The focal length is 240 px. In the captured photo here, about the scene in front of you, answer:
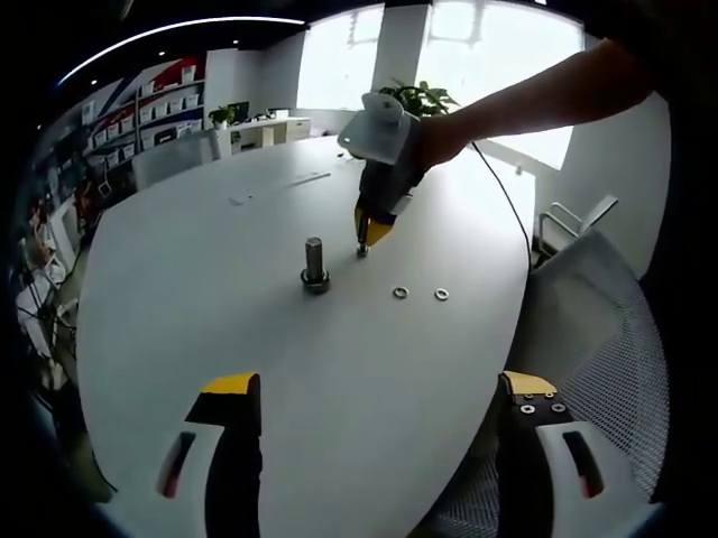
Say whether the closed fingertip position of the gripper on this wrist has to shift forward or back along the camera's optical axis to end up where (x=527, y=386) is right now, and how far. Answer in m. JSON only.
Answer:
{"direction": "back", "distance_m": 0.031}

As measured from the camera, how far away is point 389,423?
0.177m

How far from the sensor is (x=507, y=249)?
17.22 inches

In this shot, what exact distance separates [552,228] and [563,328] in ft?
4.992

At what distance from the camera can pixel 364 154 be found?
226 millimetres

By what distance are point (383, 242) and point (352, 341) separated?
19.8cm

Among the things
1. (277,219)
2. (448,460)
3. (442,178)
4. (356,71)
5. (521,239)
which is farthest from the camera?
(356,71)

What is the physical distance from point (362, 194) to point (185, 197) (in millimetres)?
550

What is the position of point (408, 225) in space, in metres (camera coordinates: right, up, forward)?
(0.073, 0.094, 0.451)

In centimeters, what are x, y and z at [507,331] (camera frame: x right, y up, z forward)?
(18.0, -7.5, 26.9)

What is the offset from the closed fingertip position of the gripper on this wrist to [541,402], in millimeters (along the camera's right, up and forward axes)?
(68, 4, -46)

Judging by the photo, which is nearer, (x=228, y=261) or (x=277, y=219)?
(x=228, y=261)

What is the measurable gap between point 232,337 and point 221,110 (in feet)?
9.596

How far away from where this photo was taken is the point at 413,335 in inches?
9.99

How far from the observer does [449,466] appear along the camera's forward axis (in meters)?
0.145

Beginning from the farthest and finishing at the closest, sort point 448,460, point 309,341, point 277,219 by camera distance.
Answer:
point 277,219 > point 309,341 > point 448,460

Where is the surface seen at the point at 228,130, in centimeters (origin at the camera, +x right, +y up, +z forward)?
(-145.3, 146.3, 175.8)

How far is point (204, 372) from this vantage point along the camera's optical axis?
0.180 m

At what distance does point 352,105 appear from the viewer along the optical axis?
7.889 feet

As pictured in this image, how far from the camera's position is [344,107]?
245.8 centimetres

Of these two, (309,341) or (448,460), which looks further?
(309,341)

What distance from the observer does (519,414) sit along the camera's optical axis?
6.8cm

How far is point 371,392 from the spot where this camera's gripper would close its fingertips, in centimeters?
9.7

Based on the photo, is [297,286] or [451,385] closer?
[451,385]

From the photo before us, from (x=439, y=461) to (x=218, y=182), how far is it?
0.813m

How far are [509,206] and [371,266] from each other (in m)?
0.600

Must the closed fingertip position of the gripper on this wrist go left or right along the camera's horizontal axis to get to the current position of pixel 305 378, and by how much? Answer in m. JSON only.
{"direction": "left", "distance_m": 0.065}
